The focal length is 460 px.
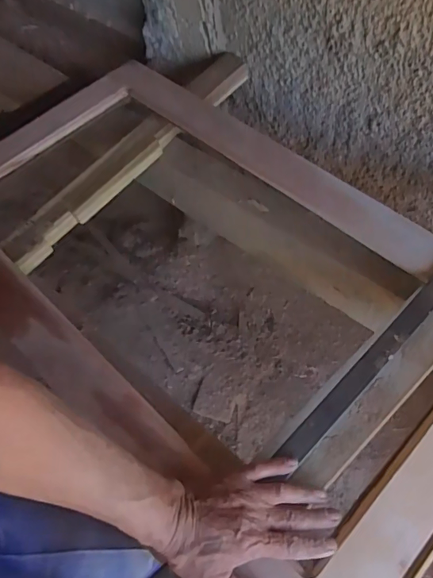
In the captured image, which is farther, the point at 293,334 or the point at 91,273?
the point at 91,273

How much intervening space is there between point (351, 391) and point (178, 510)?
0.22 m

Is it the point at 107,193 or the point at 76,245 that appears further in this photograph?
the point at 76,245

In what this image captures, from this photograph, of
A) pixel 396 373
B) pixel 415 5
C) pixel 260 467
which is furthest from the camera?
pixel 415 5

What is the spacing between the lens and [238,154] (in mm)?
755

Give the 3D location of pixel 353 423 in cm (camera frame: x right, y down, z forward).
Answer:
(16.3, 15.9, 51.6)

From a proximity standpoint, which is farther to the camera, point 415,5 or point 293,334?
point 293,334

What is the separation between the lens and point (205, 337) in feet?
4.46

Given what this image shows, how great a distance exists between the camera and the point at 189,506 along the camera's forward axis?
0.45 m

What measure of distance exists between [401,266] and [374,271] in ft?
0.17

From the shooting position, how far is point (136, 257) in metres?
1.57

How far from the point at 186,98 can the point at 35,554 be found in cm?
72.9

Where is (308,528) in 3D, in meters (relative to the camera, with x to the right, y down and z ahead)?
(0.094, 0.242, 0.447)

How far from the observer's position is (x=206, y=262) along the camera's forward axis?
4.854 ft

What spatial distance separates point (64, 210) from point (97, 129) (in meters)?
0.29

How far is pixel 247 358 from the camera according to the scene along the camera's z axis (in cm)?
131.2

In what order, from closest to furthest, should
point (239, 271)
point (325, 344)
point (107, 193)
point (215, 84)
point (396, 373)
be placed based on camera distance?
1. point (396, 373)
2. point (107, 193)
3. point (215, 84)
4. point (325, 344)
5. point (239, 271)

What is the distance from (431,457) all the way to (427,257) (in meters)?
0.26

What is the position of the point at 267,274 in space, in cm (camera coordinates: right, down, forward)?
(16.7, -4.3, 140.0)

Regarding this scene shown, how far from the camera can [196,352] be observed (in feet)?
4.41

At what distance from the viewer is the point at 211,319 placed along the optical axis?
1394mm

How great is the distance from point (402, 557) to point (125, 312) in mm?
1127

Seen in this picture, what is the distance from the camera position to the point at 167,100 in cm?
85.6
